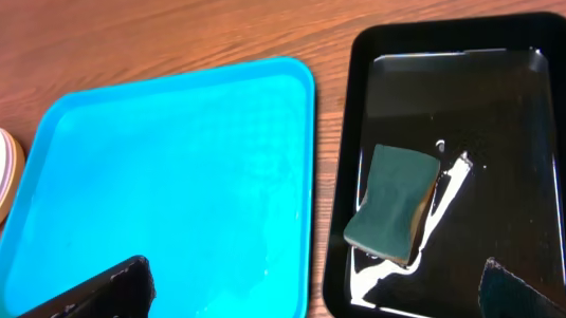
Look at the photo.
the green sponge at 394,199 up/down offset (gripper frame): down 82 millimeters
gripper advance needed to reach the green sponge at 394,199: 167 millimeters
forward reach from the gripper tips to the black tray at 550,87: 229 millimeters
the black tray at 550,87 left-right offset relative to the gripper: right 209 millimeters
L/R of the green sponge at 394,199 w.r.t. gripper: right
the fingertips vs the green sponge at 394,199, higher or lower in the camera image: lower
